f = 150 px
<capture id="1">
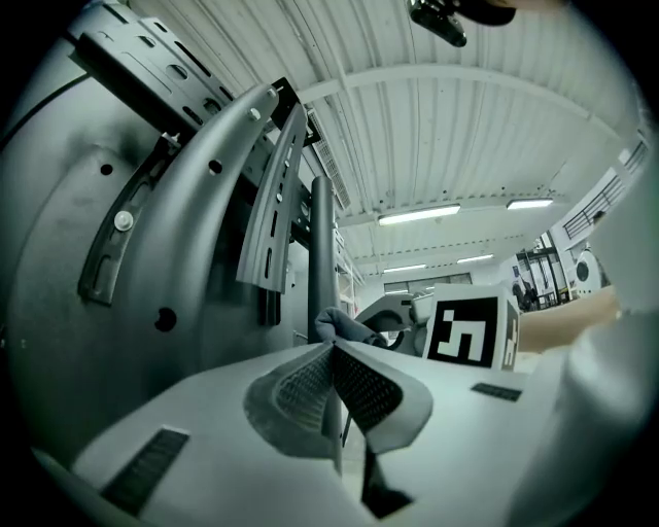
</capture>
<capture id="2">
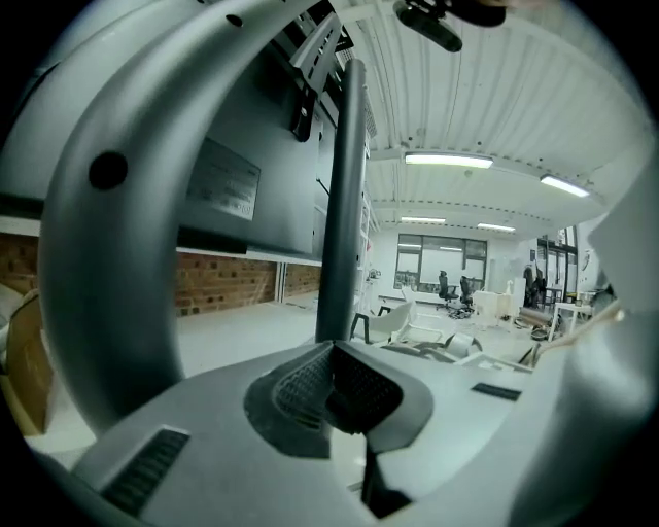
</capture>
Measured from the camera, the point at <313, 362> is 8.3 cm away.
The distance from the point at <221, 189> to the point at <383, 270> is 547.3 cm.
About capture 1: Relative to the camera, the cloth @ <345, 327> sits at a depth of 18.4 cm.
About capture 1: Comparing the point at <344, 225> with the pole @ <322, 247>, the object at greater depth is the point at <344, 225>.
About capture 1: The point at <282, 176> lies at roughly 23.4 cm from the camera.
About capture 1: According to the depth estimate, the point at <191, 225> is 6.2 cm from the camera.
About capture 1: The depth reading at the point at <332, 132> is 128.5 cm.
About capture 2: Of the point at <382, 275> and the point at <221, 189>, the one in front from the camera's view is the point at <221, 189>.
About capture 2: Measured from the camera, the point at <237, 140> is 11.4 cm away.
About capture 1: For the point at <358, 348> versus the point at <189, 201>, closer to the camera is the point at <189, 201>.
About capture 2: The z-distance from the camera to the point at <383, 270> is 521.0 cm.
